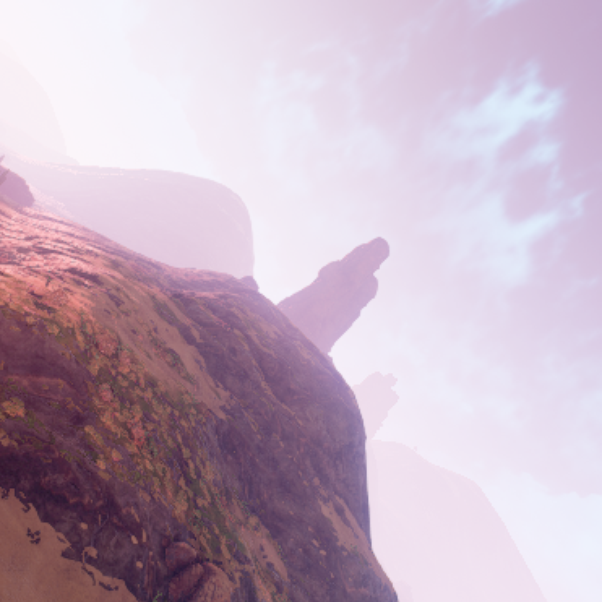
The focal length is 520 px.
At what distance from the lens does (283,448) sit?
5076cm

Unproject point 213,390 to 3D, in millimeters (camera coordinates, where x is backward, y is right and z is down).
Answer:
(-46660, -8255, 8194)

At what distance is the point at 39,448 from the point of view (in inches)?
862

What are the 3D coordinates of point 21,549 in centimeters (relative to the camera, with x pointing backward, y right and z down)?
(-1831, -1059, 940)

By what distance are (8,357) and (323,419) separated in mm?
42346

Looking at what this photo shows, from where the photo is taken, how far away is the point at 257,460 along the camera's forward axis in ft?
151

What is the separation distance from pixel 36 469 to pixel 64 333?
8.66 m

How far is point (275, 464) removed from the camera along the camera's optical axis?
4811 centimetres

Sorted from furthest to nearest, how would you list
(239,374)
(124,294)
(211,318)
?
(211,318) → (239,374) → (124,294)

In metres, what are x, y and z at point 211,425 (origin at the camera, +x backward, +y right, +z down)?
(-41.52, -7.48, 10.20)

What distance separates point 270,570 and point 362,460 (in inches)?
1159

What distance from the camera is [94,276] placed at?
40568 mm

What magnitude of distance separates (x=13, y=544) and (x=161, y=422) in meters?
14.5

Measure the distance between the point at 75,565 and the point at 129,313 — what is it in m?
22.3

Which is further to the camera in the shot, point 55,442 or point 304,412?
point 304,412

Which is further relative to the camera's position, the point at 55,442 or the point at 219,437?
the point at 219,437

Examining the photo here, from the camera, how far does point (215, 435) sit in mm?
41497

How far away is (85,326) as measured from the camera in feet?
98.0

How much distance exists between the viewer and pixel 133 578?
75.6ft

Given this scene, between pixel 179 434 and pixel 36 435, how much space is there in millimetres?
12584

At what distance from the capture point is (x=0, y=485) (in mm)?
19553

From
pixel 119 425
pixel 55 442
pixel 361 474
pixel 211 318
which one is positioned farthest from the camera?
pixel 361 474

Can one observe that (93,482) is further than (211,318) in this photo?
No
